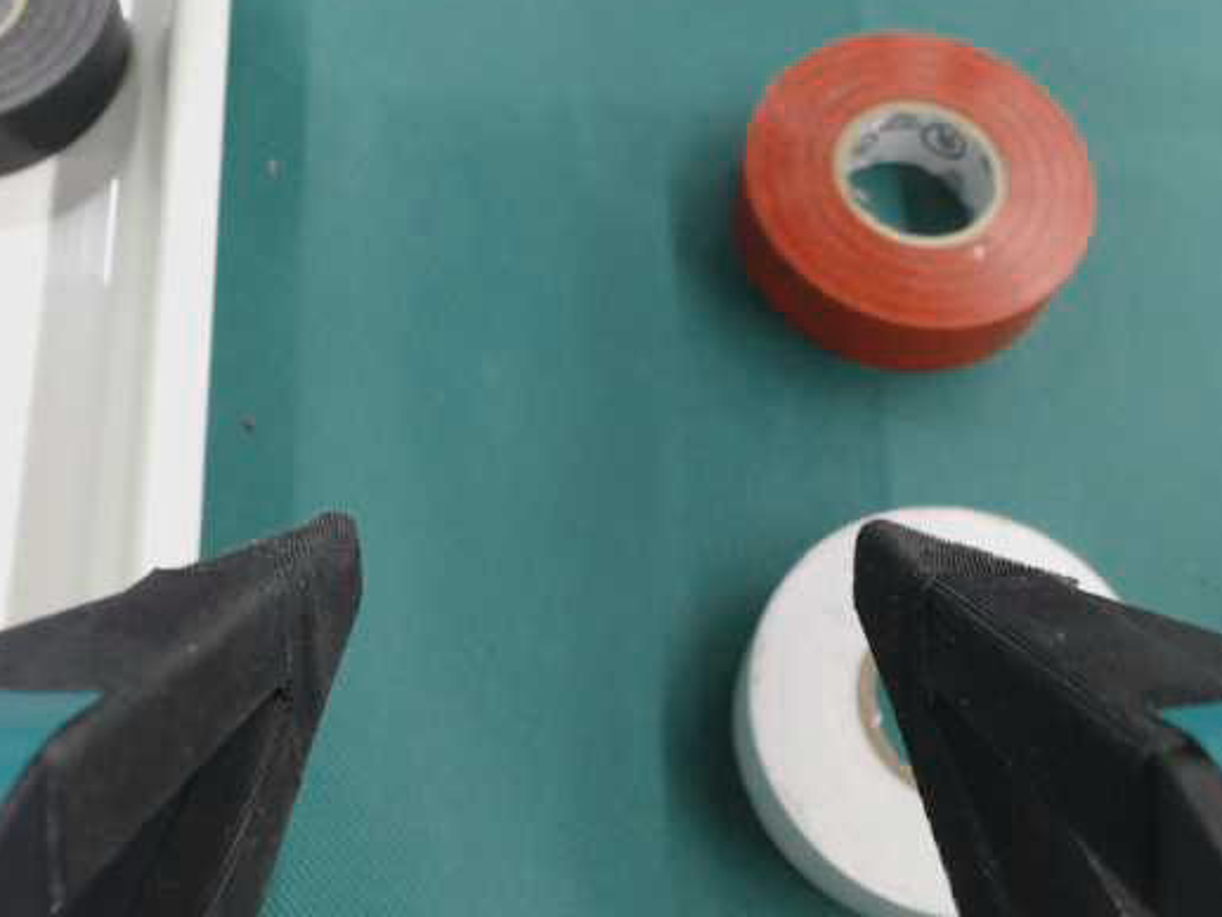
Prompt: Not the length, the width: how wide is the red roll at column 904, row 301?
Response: 73 mm

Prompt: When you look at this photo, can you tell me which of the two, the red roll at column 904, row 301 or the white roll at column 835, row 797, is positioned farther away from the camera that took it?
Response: the red roll

